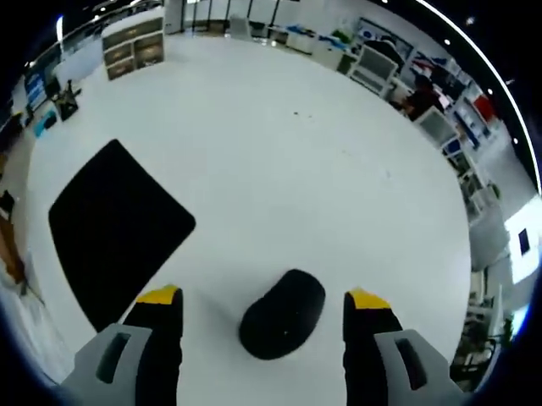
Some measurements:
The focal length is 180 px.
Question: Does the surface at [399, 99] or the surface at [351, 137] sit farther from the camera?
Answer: In this photo, of the surface at [399, 99] and the surface at [351, 137], the more distant one is the surface at [399, 99].

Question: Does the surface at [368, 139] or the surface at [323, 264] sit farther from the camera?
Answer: In this photo, of the surface at [368, 139] and the surface at [323, 264], the more distant one is the surface at [368, 139].

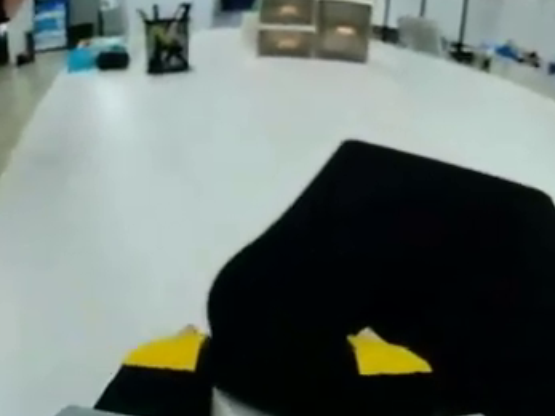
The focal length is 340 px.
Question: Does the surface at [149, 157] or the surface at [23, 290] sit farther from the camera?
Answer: In this photo, of the surface at [149, 157] and the surface at [23, 290], the more distant one is the surface at [149, 157].

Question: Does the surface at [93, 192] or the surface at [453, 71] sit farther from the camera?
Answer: In this photo, of the surface at [93, 192] and the surface at [453, 71], the more distant one is the surface at [453, 71].

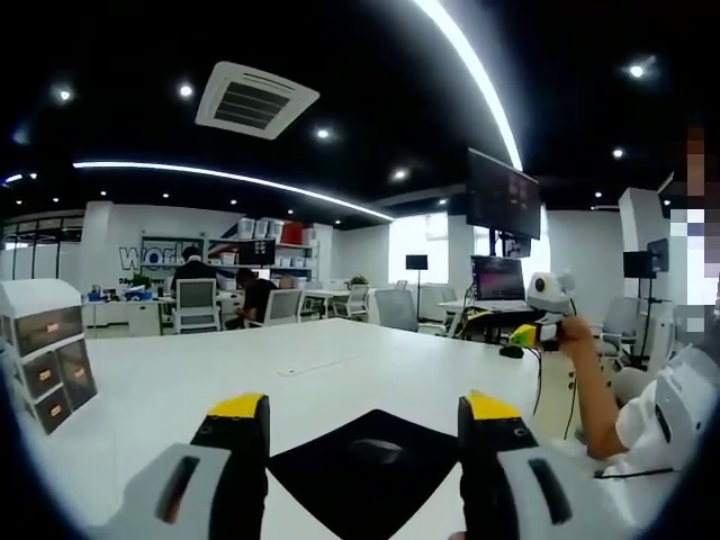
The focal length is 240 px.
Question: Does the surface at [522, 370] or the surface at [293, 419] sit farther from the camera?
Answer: In this photo, of the surface at [522, 370] and the surface at [293, 419], the more distant one is the surface at [522, 370].

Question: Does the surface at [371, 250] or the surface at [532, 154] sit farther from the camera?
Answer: In this photo, of the surface at [371, 250] and the surface at [532, 154], the more distant one is the surface at [371, 250].

